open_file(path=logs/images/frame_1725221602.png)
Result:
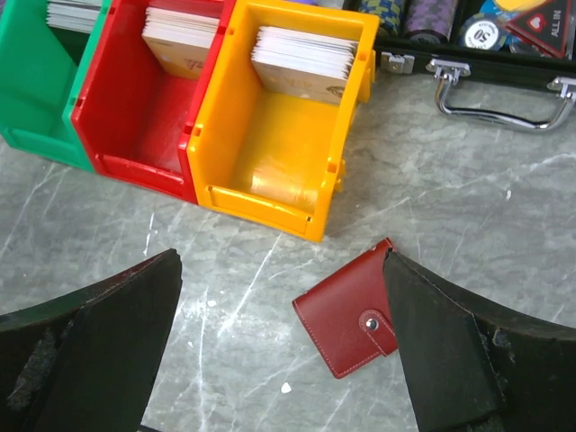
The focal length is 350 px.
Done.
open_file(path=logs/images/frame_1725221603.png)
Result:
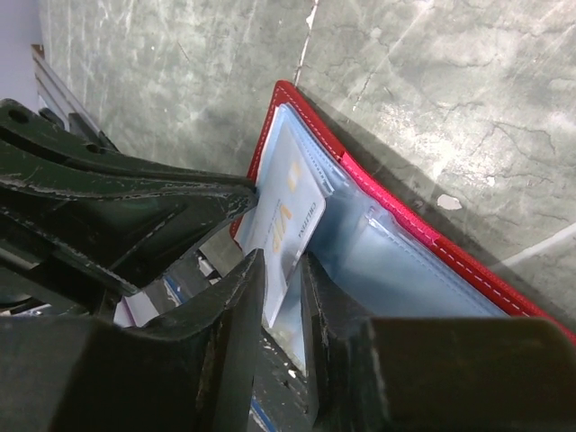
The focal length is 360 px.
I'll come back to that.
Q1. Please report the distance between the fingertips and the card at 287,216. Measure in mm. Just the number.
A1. 19

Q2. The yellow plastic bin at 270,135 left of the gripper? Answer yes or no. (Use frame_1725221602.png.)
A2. yes

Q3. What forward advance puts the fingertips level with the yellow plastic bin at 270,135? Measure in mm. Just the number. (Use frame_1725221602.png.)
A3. 205

